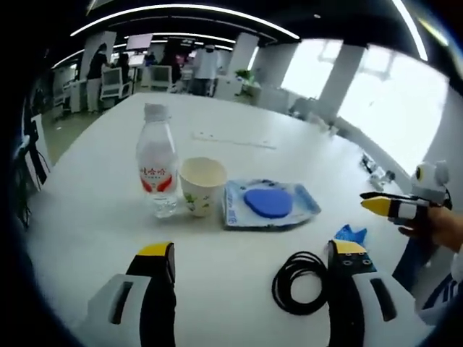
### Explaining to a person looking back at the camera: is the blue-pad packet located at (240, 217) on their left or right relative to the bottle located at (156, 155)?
left

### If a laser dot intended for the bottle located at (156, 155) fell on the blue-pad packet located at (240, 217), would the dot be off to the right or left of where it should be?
right

